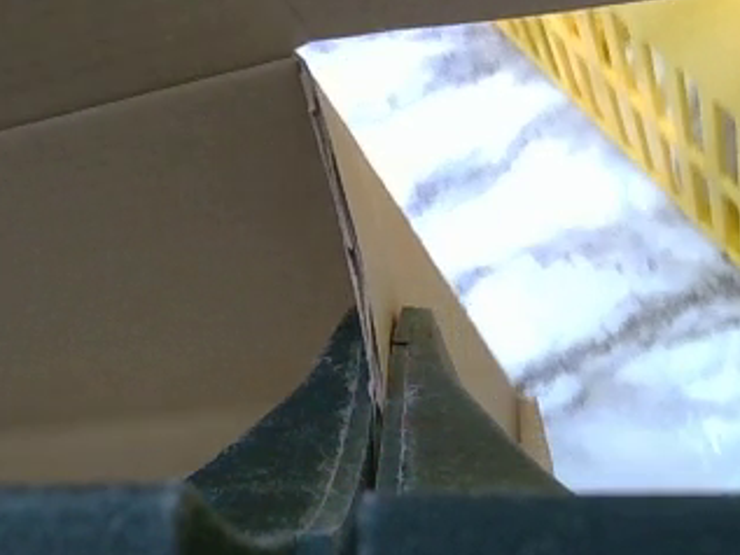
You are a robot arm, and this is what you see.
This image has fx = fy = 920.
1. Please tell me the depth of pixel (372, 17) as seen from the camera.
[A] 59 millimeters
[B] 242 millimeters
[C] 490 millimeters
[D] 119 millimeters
D
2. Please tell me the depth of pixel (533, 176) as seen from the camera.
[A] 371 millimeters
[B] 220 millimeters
A
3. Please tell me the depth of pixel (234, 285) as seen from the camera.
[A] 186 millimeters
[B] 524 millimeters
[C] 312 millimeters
A
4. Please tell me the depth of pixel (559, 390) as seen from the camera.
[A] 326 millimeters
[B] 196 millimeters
A
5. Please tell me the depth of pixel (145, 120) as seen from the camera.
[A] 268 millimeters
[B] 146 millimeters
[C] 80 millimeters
B
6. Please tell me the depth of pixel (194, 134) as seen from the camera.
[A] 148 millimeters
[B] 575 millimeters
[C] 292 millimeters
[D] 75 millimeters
A
